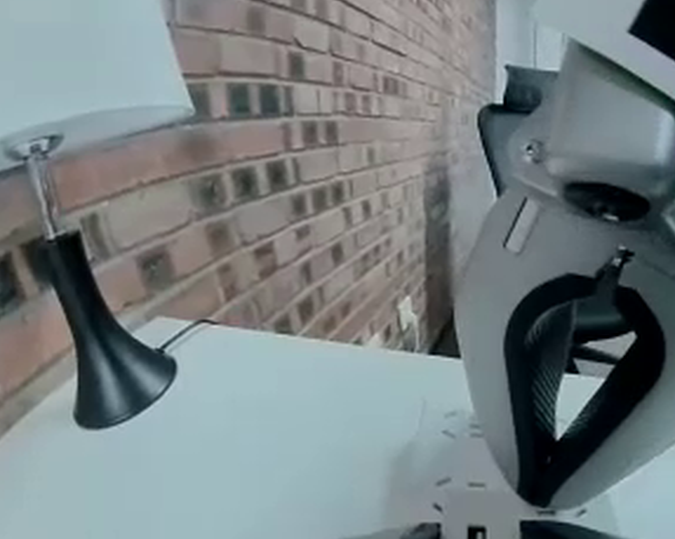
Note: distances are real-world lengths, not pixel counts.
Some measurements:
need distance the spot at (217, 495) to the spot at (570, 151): I get 0.220 m.
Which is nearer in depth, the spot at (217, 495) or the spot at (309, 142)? It looks like the spot at (217, 495) is nearer.
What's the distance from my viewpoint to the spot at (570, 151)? Maybe 0.067 m.
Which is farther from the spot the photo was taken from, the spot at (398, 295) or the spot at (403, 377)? The spot at (398, 295) is deeper.
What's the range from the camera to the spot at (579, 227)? Maybe 0.095 m.
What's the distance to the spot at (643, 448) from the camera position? Looks like 0.076 m.
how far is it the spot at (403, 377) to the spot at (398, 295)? approx 0.862 m
